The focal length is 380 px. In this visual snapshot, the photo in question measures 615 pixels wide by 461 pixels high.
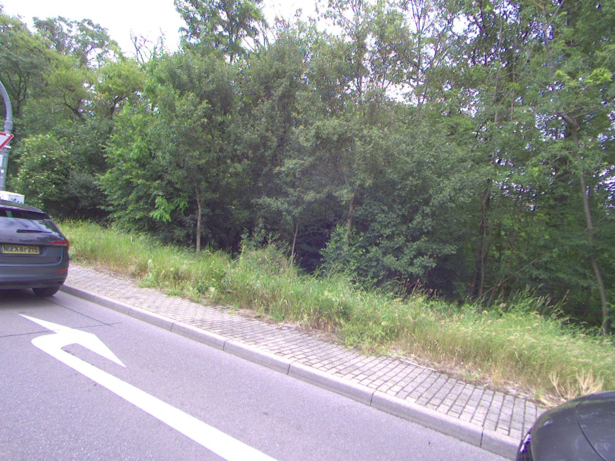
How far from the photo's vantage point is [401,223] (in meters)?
10.4

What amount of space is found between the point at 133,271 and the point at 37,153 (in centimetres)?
1388

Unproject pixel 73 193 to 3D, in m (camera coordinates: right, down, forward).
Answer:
(-11.24, -1.68, 18.57)

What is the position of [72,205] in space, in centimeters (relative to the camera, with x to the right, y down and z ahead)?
(-1144, -118, 1879)

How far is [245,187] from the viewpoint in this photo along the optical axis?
49.0 feet

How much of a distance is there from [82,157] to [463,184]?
2099cm

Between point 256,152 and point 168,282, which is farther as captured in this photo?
point 256,152

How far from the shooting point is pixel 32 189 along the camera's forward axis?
17.5 metres

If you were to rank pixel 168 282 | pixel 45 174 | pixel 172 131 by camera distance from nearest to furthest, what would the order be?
pixel 168 282, pixel 172 131, pixel 45 174

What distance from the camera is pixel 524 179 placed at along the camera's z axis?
968 cm

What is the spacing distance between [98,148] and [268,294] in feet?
54.2

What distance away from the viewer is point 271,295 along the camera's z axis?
652 cm

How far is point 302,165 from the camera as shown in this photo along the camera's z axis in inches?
442

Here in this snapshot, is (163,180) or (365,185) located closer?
(365,185)

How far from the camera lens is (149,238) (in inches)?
566

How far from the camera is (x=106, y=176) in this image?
16.0m

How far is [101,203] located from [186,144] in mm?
8784

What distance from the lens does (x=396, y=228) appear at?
33.3 feet

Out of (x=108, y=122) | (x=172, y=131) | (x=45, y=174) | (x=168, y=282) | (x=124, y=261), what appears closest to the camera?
(x=168, y=282)

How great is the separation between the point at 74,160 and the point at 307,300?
17.3m

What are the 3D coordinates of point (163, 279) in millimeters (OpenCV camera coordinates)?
(-2964, 989, 7887)

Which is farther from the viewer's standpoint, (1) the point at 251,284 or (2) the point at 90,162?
(2) the point at 90,162

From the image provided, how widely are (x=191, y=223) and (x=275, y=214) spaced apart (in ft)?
11.0
